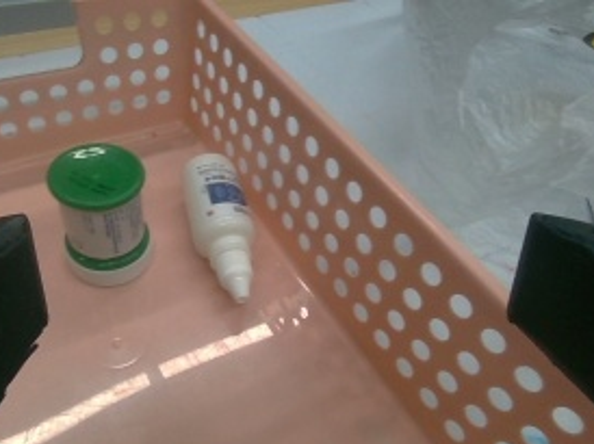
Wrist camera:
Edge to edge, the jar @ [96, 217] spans 3.1 centimetres.
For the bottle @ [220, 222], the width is 3.0 centimetres.
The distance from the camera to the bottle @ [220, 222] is 22.0 centimetres.
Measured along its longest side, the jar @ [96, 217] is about 6.4 centimetres.
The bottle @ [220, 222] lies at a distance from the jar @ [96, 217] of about 5.7 centimetres.
